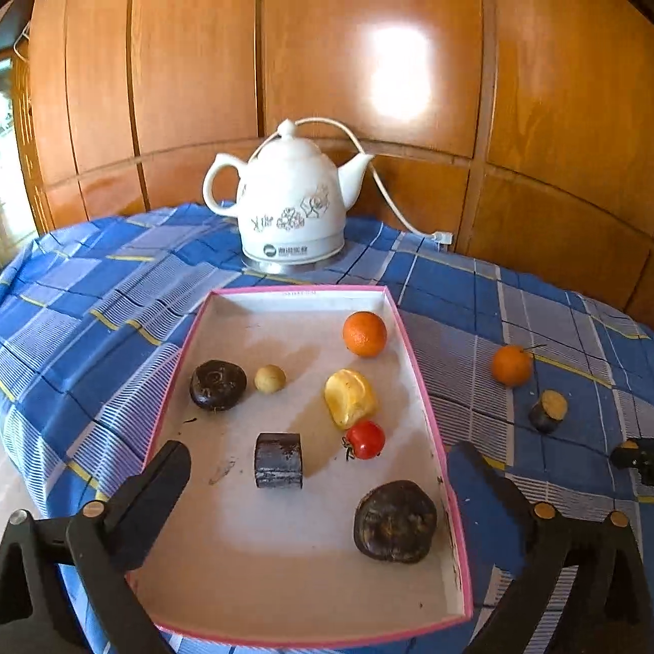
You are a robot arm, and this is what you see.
1. If each object's y is its pixel distance from the top edge of the image, which is farther from zero, the white electric kettle or the small red tomato near (365, 439)?
The small red tomato
2. After rotating the image 180 degrees, would the white electric kettle be shown higher than the yellow fruit near (349, 396)?
No
